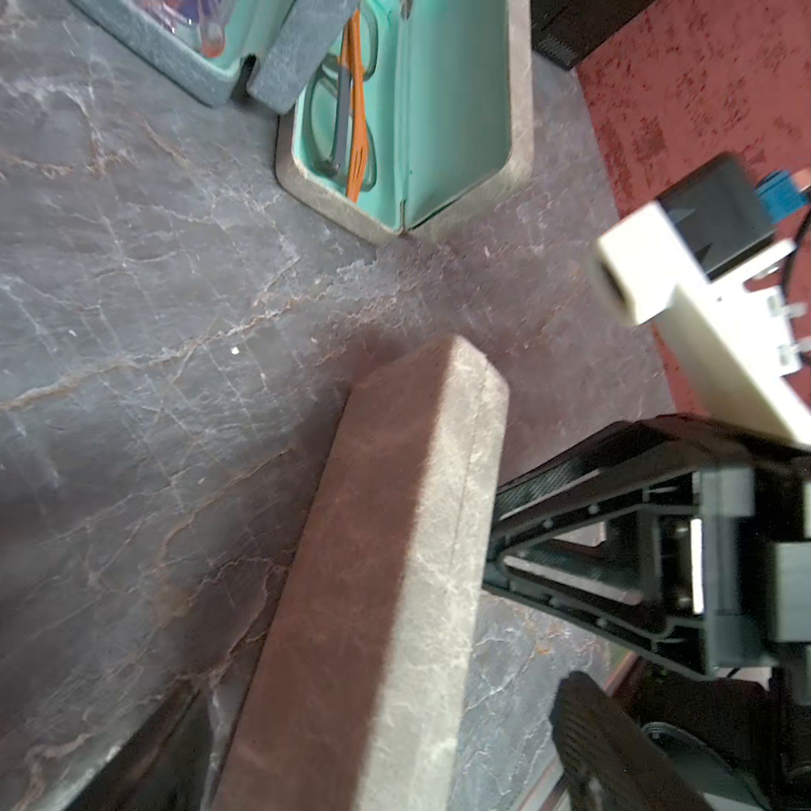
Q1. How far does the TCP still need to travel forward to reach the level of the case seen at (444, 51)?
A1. 24.1 centimetres along the approach axis.

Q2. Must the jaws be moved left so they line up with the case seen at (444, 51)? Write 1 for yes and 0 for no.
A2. 0

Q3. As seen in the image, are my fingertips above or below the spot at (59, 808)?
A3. The fingertips appear above the spot at (59, 808) in the image.

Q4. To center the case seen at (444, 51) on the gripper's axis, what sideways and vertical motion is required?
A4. Shift 3.1 centimetres to the right and 13.7 centimetres up.

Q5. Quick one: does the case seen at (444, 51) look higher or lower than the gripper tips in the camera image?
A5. The case seen at (444, 51) is higher in the camera image.

